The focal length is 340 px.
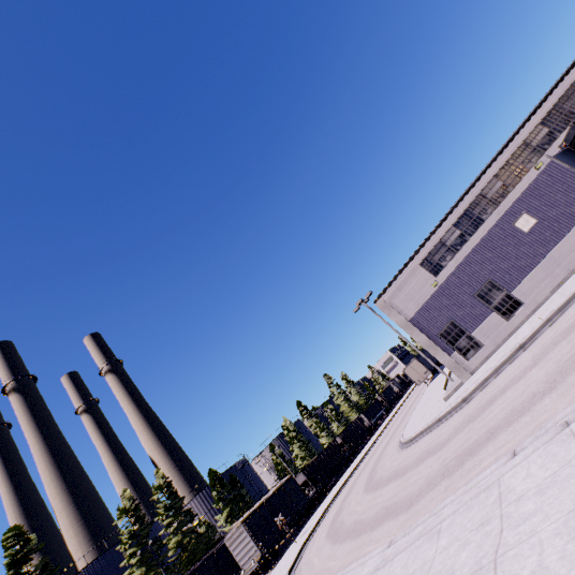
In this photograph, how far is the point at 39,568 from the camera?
3426 cm

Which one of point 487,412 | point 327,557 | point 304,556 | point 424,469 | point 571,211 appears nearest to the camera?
point 487,412

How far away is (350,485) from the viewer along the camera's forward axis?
34.2 metres

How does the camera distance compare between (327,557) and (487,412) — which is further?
(327,557)

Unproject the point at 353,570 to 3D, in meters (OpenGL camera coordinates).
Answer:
(2.24, -9.42, -11.62)

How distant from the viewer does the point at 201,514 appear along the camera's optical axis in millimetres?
55301

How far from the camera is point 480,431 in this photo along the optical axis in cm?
1255

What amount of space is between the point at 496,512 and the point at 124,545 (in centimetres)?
4240

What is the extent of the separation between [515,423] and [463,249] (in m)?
14.6

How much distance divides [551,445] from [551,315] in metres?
12.2

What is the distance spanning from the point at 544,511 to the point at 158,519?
160 ft

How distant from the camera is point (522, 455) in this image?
752 centimetres

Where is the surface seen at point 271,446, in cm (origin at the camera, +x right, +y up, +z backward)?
(-269, -2984, -6548)

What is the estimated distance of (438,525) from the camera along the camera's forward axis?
28.1 feet

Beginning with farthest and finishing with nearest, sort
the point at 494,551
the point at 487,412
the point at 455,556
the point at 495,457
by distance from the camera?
the point at 487,412, the point at 495,457, the point at 455,556, the point at 494,551

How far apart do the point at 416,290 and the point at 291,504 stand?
103ft

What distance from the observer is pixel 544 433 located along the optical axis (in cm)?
752

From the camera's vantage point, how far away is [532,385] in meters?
11.6

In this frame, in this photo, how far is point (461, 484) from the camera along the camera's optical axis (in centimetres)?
1016

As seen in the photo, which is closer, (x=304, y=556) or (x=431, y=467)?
(x=431, y=467)

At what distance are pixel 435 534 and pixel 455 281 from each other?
1736 centimetres

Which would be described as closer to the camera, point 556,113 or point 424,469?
point 424,469

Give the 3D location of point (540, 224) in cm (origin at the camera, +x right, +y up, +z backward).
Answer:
(1548, 385, -2022)
